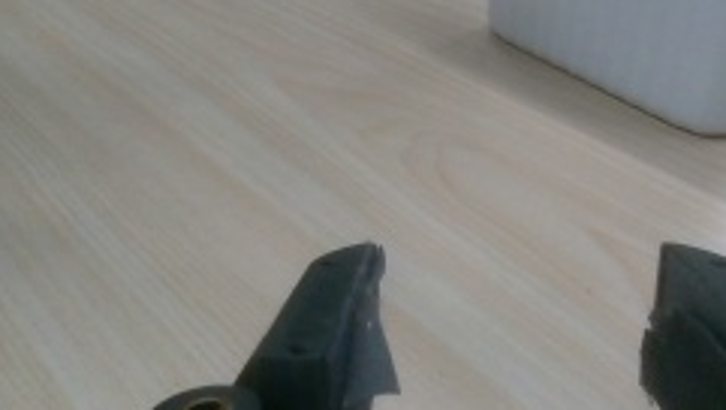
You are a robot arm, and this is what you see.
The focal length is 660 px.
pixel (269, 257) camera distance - 8.2 in
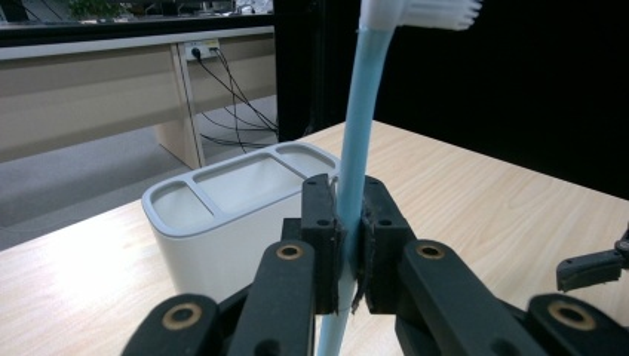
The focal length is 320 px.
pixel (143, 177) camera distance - 71.6 in
